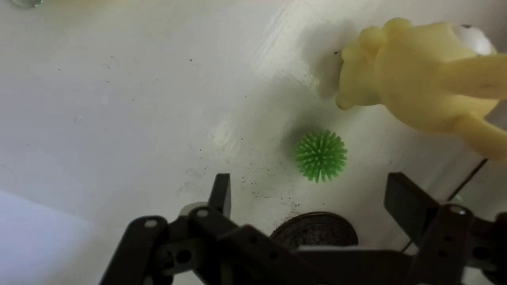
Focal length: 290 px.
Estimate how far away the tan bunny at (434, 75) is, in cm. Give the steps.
Real size ≈ 5.2 cm
Edge pixels: (416, 130), (452, 25)
Size in pixels = √((452 − 416)² + (130 − 25)²) = 111 px
Distance from the camera = focal length × real size ÷ size in pixels = 290 × 5.2 ÷ 111 = 13.6 cm
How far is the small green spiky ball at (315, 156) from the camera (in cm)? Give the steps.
Real size ≈ 3.8 cm
Edge pixels: (295, 159), (346, 152)
Size in pixels = √((346 − 295)² + (159 − 152)²) = 51 px
Distance from the camera = focal length × real size ÷ size in pixels = 290 × 3.8 ÷ 51 = 21.6 cm
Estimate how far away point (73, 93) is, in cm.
19.1
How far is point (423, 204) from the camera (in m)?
0.126
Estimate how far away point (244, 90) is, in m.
0.210
